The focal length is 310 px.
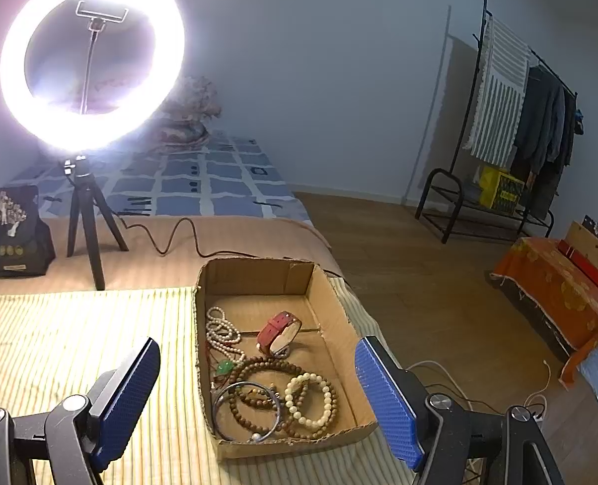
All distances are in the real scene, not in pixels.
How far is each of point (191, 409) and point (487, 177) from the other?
2.15 meters

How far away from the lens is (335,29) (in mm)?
1426

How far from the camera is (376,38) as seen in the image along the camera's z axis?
150.4cm

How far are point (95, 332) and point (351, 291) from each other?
0.42 meters

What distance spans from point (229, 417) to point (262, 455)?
5.3 cm

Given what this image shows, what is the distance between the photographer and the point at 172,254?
50.7 centimetres

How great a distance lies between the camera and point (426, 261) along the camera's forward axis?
56.41 inches

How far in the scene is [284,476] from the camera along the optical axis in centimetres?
22.8

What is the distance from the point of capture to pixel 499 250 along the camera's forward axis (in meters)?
1.83

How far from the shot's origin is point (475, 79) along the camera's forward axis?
137.0 cm

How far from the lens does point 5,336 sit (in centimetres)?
24.8

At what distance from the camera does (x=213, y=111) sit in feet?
3.54

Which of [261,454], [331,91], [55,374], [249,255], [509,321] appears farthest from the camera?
[331,91]

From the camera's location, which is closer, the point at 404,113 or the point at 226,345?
the point at 226,345

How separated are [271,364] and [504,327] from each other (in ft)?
4.00

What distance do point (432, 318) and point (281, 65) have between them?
1440mm

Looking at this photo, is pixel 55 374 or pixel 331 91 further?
pixel 331 91

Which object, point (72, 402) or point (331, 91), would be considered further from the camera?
point (331, 91)

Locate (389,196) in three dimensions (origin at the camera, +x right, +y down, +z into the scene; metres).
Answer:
(0.648, -0.330, 2.096)

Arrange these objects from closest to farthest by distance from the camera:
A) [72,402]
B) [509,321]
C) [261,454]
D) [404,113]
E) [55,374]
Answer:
1. [72,402]
2. [261,454]
3. [55,374]
4. [509,321]
5. [404,113]

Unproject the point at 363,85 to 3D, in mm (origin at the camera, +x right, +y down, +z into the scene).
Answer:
(411, -944, 1644)

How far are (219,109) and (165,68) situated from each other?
0.83 m

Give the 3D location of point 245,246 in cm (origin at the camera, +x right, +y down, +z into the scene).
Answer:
(-10.3, 0.7, 57.9)
